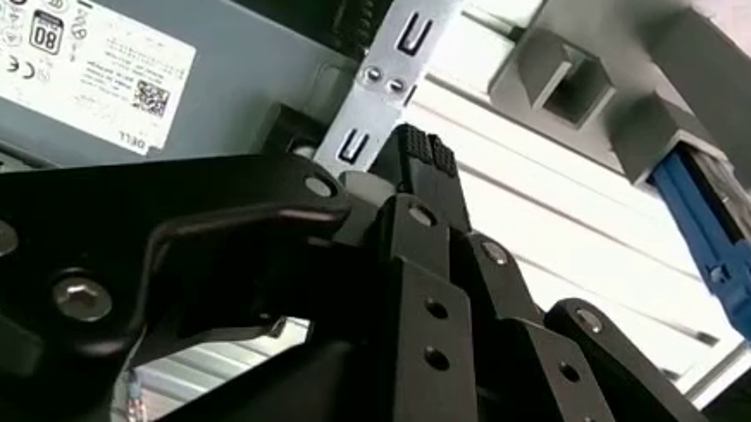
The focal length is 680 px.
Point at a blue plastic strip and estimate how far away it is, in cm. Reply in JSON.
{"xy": [727, 262], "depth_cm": 26.9}
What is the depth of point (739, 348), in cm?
46.4
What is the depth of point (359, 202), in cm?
12.9
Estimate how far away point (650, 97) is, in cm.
36.1
